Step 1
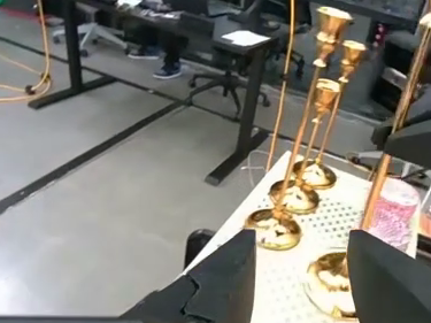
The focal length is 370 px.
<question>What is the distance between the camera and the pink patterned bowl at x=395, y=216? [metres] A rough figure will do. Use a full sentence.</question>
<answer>The pink patterned bowl at x=395, y=216 has a depth from the camera of 0.4 metres.</answer>
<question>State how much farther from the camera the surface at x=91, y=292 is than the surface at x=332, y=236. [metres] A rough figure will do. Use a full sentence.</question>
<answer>Compared with the surface at x=332, y=236, the surface at x=91, y=292 is farther from the lens by 1.0 metres.</answer>
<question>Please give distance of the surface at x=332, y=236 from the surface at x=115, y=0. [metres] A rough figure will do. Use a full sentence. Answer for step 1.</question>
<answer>Going straight from the surface at x=332, y=236 to the surface at x=115, y=0 covers 2.0 metres.</answer>
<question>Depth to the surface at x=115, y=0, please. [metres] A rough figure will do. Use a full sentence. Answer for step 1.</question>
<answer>The distance from the camera to the surface at x=115, y=0 is 2.1 metres.</answer>
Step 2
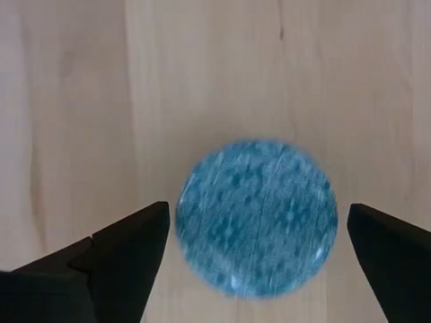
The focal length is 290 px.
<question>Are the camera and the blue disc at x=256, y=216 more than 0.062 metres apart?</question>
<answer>Yes</answer>
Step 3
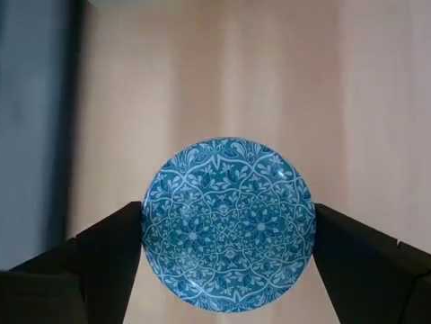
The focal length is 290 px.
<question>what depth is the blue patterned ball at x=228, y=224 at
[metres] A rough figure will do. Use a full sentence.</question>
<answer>The blue patterned ball at x=228, y=224 lies at roughly 0.1 metres from the camera.</answer>
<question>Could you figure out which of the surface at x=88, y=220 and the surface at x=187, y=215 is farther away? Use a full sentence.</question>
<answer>Of the surface at x=88, y=220 and the surface at x=187, y=215, the camera is farther from the surface at x=88, y=220.</answer>
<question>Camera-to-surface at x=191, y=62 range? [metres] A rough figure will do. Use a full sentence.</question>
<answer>The surface at x=191, y=62 has a depth from the camera of 0.3 metres.</answer>
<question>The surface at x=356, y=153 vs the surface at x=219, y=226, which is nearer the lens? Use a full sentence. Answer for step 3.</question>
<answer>Of the surface at x=356, y=153 and the surface at x=219, y=226, the lower depth value goes to the surface at x=219, y=226.</answer>
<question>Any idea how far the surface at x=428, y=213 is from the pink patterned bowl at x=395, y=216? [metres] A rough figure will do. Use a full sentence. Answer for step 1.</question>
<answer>Measured point to point, the surface at x=428, y=213 and the pink patterned bowl at x=395, y=216 are 0.4 metres apart.</answer>
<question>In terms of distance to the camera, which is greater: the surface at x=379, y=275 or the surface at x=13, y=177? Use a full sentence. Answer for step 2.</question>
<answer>Of the surface at x=379, y=275 and the surface at x=13, y=177, the more distant from the viewpoint is the surface at x=13, y=177.</answer>
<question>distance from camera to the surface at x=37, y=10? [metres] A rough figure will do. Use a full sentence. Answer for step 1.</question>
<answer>The z-distance from the camera to the surface at x=37, y=10 is 4.0 metres.</answer>
